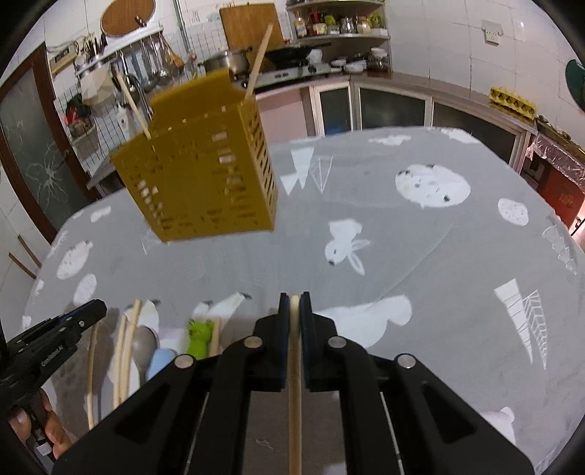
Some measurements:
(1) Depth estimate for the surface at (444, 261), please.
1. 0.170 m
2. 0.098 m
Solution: 1
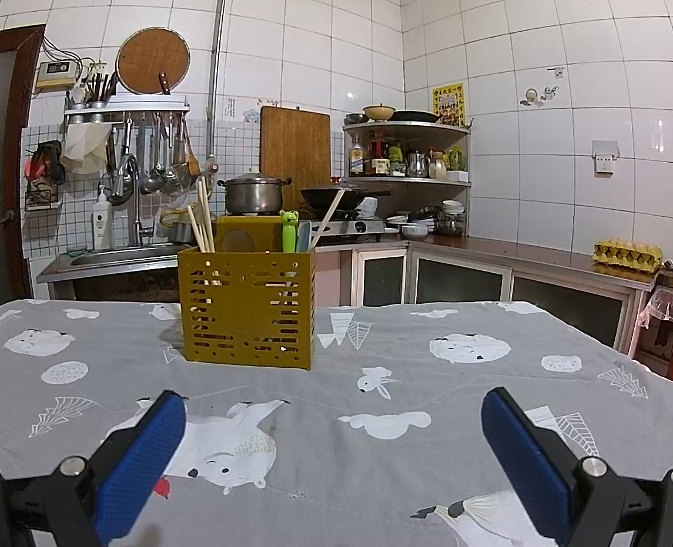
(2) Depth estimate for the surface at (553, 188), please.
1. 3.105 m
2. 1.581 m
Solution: 2
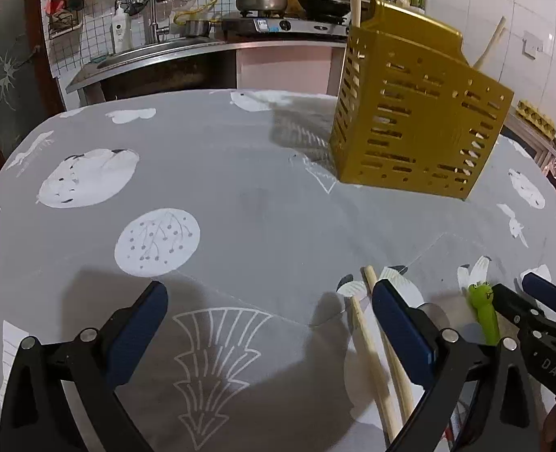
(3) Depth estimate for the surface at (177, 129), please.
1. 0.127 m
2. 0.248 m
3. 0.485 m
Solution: 2
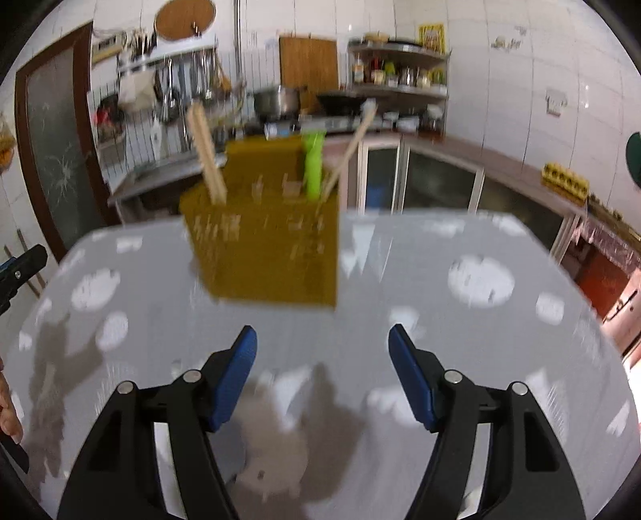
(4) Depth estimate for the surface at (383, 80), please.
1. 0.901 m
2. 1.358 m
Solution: 2
